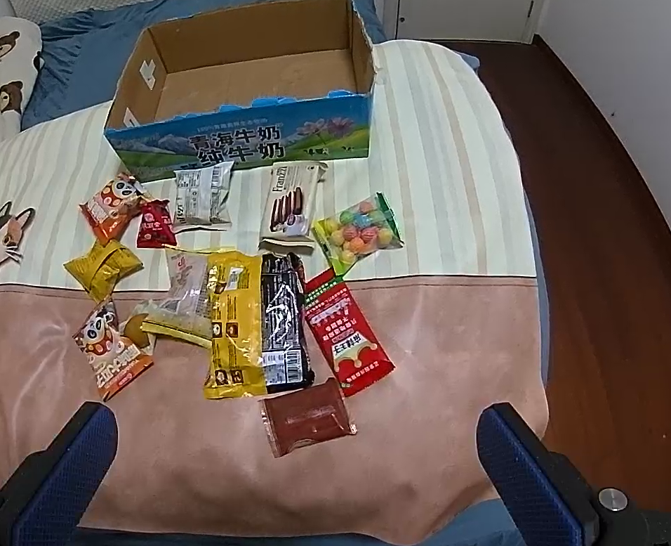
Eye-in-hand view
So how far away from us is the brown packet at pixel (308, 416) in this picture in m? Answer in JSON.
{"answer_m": 0.475}
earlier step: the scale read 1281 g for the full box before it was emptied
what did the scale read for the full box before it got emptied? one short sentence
the scale read 1281 g.
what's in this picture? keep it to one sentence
a bunch of colorful snack packets lie on a striped and pinkish-brown bed cover near an empty cardboard box, with dark gripper fingers at the lower left and right.
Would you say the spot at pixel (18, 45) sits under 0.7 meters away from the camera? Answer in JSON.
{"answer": false}
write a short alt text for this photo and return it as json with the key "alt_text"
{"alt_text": "assorted snack packets spread on a bed in front of an open cardboard box, with two gripper fingers at the bottom edge"}
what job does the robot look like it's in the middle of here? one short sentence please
it looks like it's sorting or packing snack packets, probably into the open box.
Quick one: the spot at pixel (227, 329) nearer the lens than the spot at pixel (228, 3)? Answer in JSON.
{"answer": true}
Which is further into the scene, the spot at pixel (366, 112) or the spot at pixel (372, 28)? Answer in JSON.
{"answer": "spot at pixel (372, 28)"}
